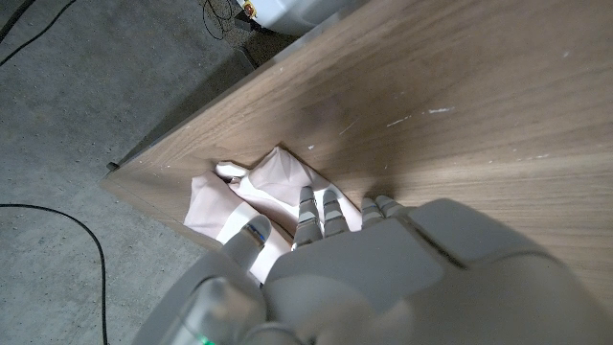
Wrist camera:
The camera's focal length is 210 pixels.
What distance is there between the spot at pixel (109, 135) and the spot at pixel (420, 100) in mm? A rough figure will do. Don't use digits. One thousand thirty-three millimetres.
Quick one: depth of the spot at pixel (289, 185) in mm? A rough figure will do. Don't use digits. One hundred ninety-five millimetres.
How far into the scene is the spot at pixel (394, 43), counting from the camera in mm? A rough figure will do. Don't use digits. One hundred five millimetres.
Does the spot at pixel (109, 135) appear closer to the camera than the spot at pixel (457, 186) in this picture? No.
